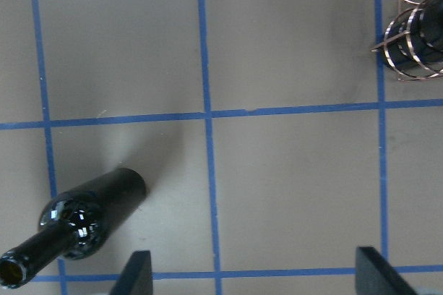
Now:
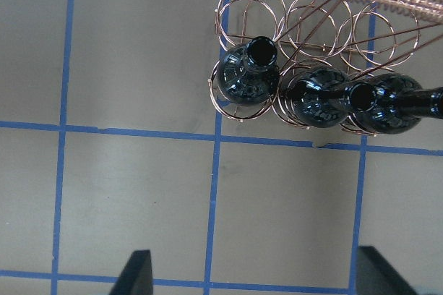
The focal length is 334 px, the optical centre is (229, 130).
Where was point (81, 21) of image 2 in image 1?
out of view
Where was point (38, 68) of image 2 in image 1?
[175, 53]
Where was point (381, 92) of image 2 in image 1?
out of view
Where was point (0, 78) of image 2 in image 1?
[136, 70]
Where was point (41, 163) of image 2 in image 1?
[190, 155]
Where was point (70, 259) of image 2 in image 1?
[232, 255]
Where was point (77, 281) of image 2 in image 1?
[242, 277]
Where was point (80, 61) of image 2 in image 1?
[218, 39]
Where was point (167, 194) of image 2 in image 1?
[330, 174]
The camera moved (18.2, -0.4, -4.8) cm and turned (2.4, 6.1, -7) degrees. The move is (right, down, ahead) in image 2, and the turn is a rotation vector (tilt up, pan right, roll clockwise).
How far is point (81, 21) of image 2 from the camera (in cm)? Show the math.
Same point in image 1: out of view, so can't triangulate
Estimated depth ≈ 52.0 cm
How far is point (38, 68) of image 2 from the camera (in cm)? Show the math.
Same point in image 1: (175, 53)
Lens distortion: small
With the camera's turn undone = (175, 53) rotated by (-2.4, -6.1, 7) degrees = (148, 58)
Parallax in x = 148 - 38 = 110 px
Pixels from centre = 148 - 229 = -81 px
Depth = (focal length · move right - pixels from centre · move ahead) / parallax = (334 · 18.2 - (-81) · (-4.8)) / 110 = (6078.8 - 388.8) / 110 = 5690 / 110 = 51.7 cm
